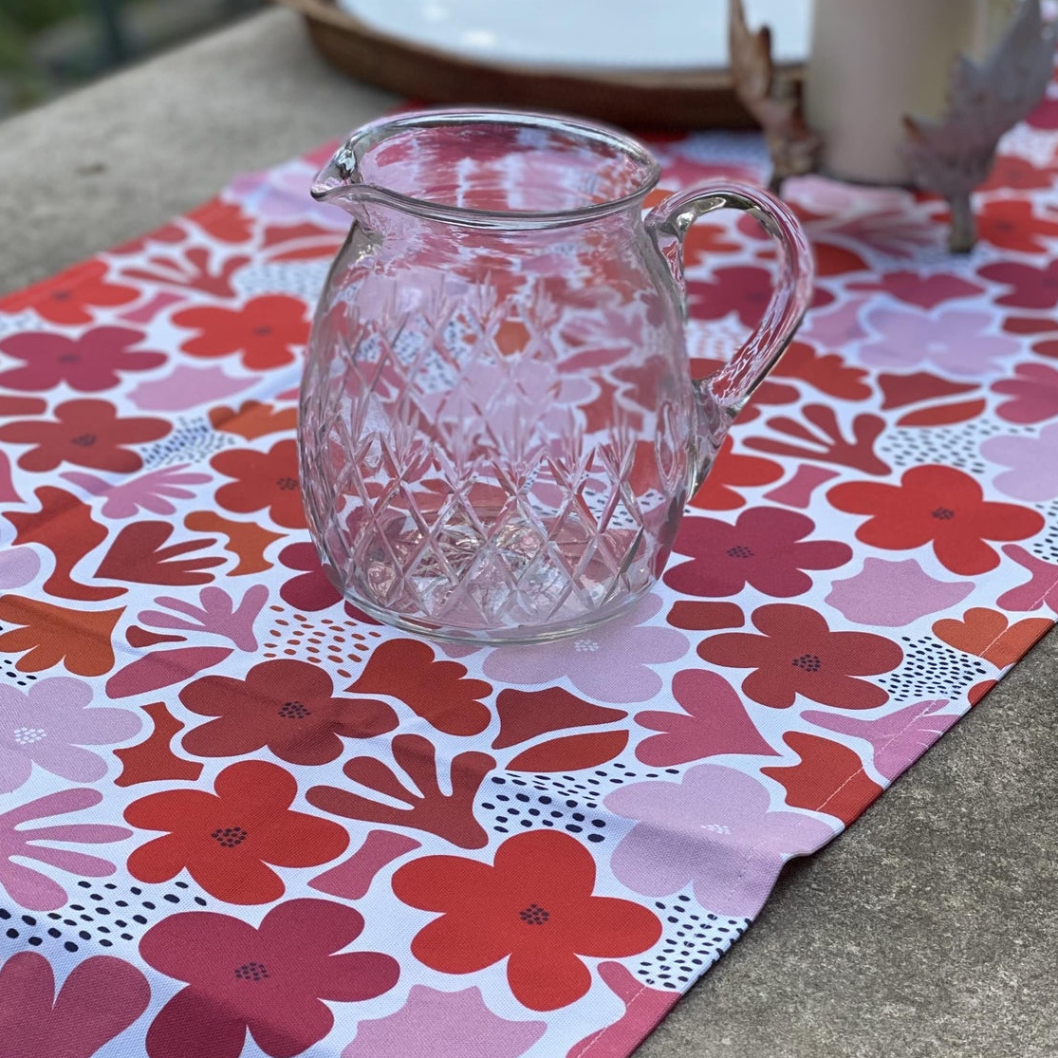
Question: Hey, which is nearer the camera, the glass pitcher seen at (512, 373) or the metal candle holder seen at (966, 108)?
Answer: glass pitcher

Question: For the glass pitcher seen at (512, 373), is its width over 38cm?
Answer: no

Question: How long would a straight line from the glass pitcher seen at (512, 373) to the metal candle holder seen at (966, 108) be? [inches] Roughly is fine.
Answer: 13

